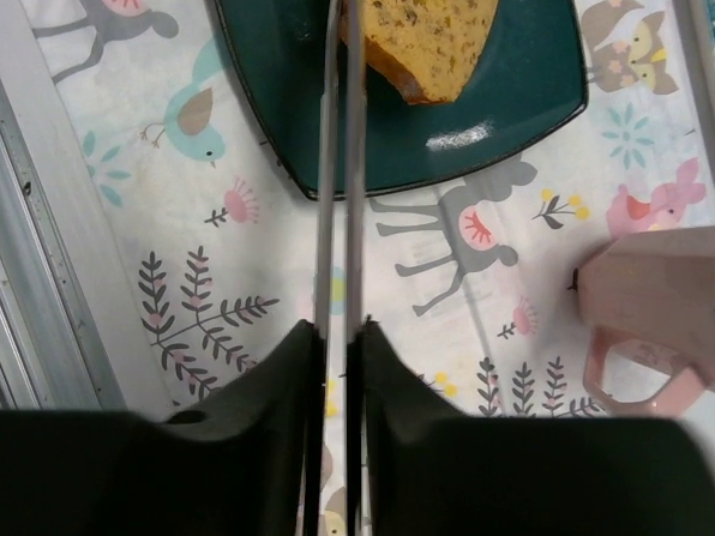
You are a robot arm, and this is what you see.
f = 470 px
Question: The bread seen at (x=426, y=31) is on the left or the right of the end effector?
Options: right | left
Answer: right

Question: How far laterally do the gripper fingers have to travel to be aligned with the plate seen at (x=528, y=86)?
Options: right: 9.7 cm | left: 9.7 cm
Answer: right: 9.7 cm

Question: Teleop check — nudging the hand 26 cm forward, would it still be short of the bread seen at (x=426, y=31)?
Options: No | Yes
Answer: No

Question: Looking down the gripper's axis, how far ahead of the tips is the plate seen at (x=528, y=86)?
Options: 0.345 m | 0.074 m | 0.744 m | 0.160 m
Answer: 0.160 m

